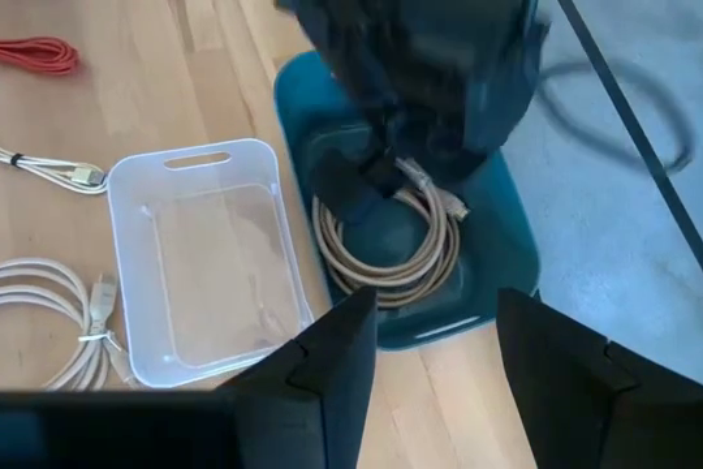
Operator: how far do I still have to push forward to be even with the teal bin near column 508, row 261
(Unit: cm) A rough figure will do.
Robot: 27 cm along the approach axis.
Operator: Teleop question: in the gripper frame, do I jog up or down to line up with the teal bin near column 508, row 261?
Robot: The gripper should go down.
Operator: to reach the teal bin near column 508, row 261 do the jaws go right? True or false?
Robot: True.
